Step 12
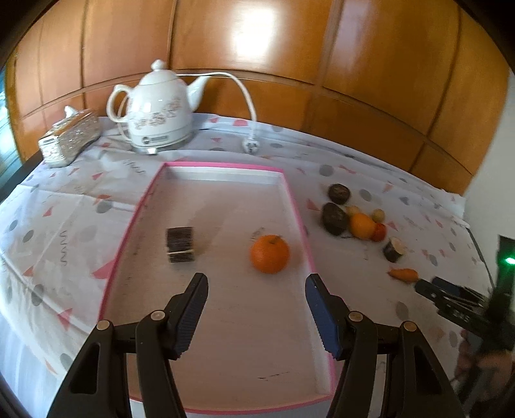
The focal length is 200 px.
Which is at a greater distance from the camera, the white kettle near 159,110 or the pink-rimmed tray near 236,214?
The white kettle
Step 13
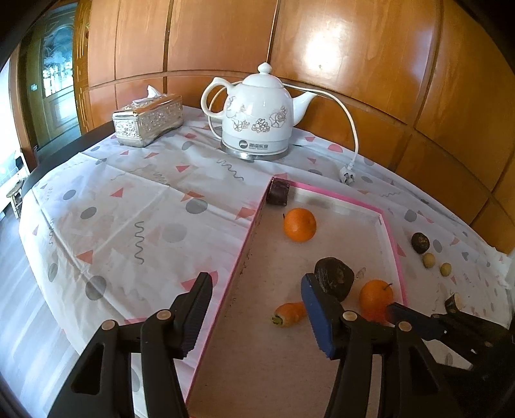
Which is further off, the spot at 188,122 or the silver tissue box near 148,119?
The spot at 188,122
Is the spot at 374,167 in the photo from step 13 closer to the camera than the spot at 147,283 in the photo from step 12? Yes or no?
No
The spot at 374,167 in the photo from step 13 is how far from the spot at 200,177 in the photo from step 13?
Roughly 0.398 meters
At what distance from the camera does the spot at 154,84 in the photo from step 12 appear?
Roughly 0.270 meters
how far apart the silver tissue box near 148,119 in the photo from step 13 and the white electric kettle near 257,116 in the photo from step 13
Roughly 0.263 meters
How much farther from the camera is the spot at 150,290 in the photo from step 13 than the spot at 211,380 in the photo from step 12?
0.049 meters
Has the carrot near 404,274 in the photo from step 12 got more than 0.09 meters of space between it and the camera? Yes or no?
Yes
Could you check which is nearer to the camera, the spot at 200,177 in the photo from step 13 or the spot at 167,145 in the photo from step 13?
The spot at 200,177 in the photo from step 13
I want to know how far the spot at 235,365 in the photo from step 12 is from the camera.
Roughly 0.132 meters
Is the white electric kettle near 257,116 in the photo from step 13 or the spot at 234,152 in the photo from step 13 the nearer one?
The white electric kettle near 257,116 in the photo from step 13
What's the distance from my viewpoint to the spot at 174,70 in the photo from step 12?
Roughly 0.368 meters
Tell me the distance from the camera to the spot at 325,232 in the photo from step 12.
Roughly 0.260 meters
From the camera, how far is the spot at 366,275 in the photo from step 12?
Roughly 0.222 meters
